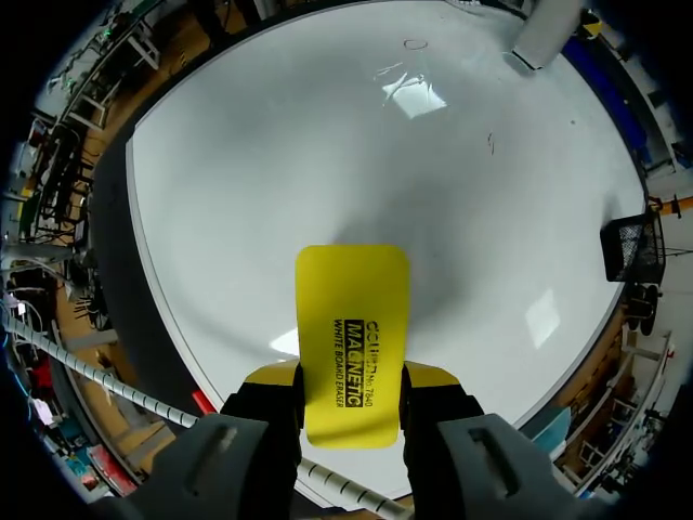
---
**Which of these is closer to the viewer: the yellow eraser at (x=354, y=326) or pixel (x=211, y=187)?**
the yellow eraser at (x=354, y=326)

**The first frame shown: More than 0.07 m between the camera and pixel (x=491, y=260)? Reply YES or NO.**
YES

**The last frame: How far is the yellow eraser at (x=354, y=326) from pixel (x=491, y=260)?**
0.133 m

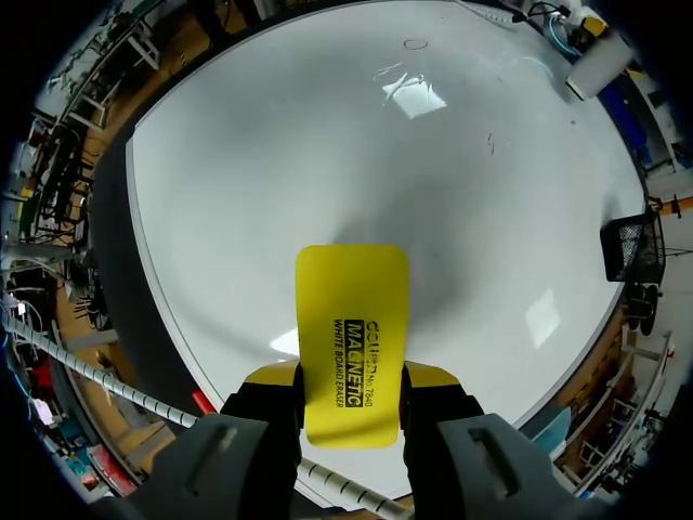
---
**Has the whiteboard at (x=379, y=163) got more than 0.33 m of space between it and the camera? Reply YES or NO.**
NO

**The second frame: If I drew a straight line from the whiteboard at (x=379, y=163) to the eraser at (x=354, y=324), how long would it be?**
0.126 m

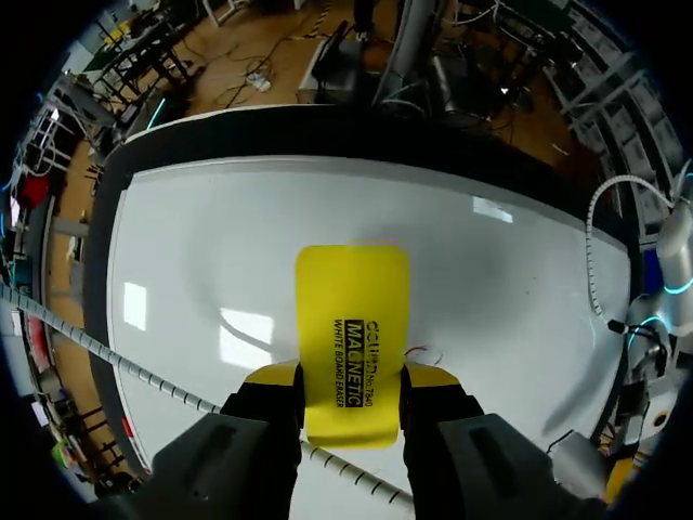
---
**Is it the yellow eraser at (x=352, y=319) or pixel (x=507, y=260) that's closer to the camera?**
the yellow eraser at (x=352, y=319)

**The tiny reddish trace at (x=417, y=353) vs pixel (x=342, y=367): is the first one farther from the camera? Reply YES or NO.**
YES

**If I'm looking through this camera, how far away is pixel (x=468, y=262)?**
0.177 m

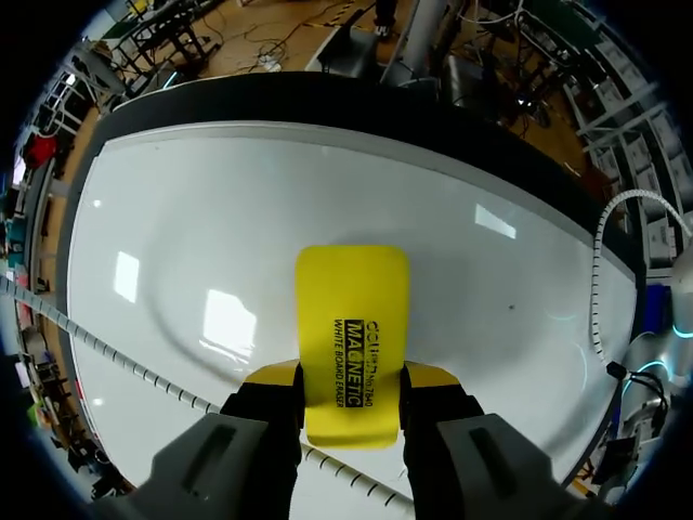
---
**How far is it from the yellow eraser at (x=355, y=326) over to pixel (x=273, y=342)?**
0.067 m

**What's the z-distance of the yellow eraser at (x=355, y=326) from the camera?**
0.088 m

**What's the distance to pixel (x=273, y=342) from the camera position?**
0.127 m

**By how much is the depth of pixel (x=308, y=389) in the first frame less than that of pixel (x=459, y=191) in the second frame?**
0.071 m

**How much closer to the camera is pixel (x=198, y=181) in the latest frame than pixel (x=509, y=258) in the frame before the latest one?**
0.047 m

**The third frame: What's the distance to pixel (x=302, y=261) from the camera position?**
0.089 m

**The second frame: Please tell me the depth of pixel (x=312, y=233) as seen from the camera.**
0.159 m

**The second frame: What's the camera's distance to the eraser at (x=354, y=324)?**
0.088 m

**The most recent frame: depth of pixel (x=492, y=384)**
0.129 m

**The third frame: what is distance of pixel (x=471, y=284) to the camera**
0.176 m

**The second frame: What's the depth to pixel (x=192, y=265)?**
0.160 m

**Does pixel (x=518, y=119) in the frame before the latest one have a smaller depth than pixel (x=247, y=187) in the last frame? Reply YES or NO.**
NO

